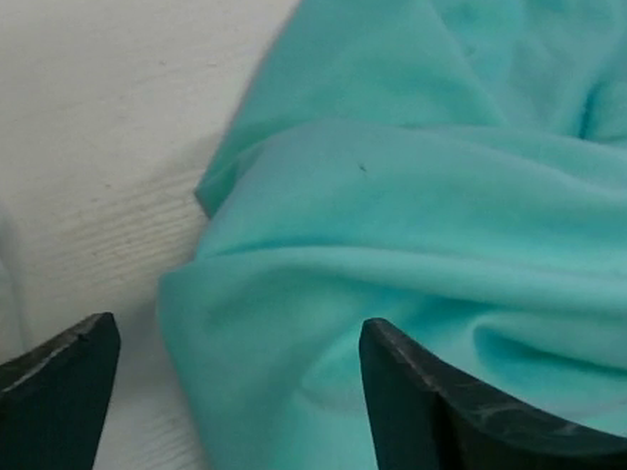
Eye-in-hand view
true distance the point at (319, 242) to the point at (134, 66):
12.8 centimetres
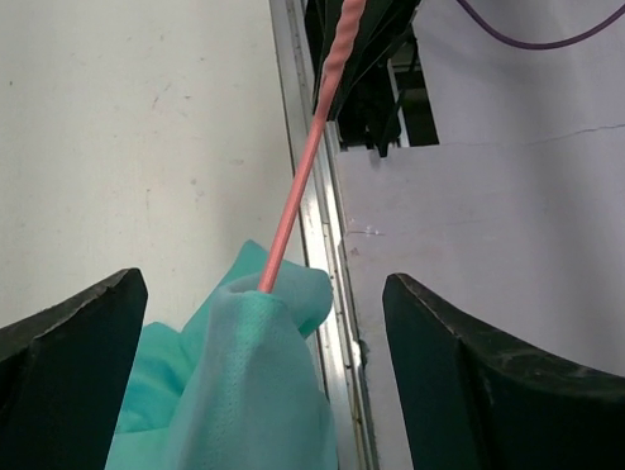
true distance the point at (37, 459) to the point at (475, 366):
7.8 centimetres
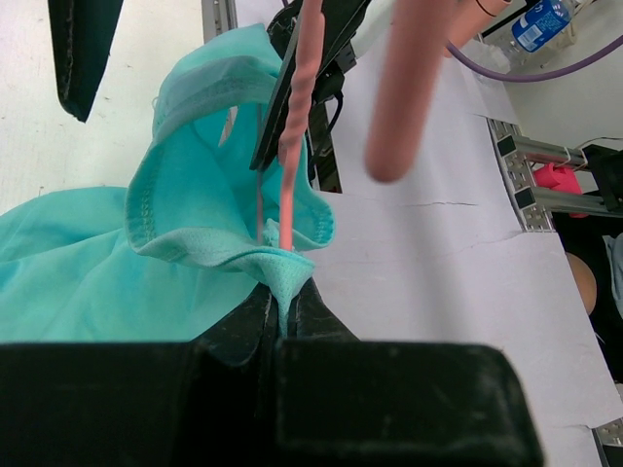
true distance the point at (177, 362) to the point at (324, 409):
1.7 centimetres
